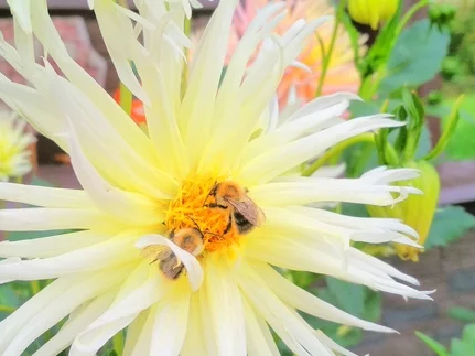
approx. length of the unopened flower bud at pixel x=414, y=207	4.3 cm
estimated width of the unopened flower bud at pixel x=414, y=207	2.8 cm
